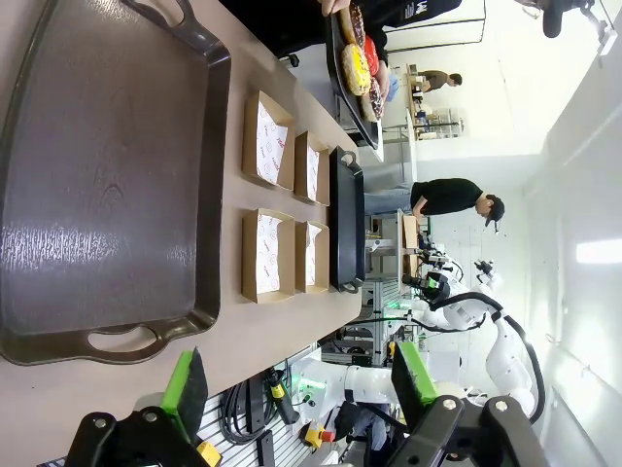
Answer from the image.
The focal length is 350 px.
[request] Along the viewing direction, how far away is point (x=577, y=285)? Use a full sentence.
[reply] The camera is separated from point (x=577, y=285) by 2.24 m.
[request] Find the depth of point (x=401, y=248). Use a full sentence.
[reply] The z-distance from the camera to point (x=401, y=248) is 2.31 m.
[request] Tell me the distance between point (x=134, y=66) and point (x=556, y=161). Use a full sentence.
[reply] The direct distance between point (x=134, y=66) and point (x=556, y=161) works out to 3.39 m.
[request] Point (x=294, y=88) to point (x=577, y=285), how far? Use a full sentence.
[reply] The vector from point (x=294, y=88) to point (x=577, y=285) has a length of 2.76 m.
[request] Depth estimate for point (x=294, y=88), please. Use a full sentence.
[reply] The scene depth at point (x=294, y=88) is 0.72 m.
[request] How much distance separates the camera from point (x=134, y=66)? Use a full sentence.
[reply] The camera is separated from point (x=134, y=66) by 0.32 m.
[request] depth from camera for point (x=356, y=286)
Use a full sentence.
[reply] Seen from the camera, point (x=356, y=286) lies at a depth of 1.05 m.
